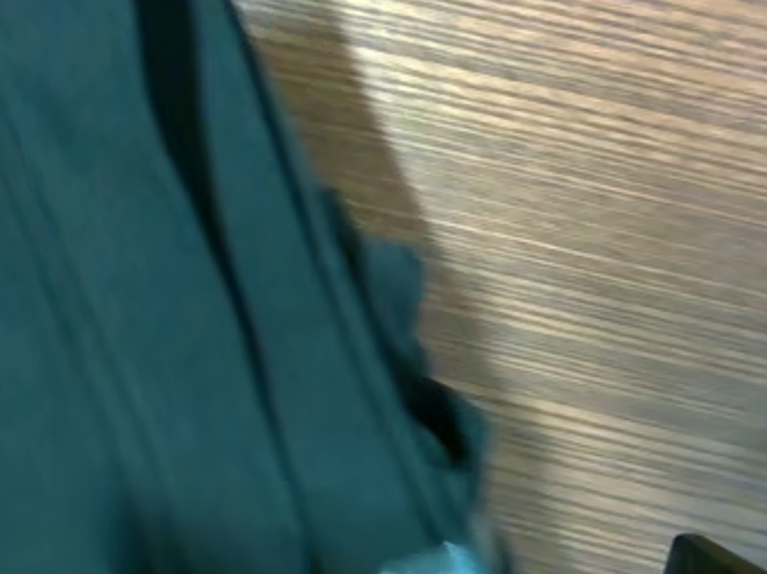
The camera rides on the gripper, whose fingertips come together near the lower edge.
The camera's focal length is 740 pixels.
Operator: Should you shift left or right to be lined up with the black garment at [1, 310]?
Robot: left
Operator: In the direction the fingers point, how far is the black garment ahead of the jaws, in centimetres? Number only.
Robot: 4.0
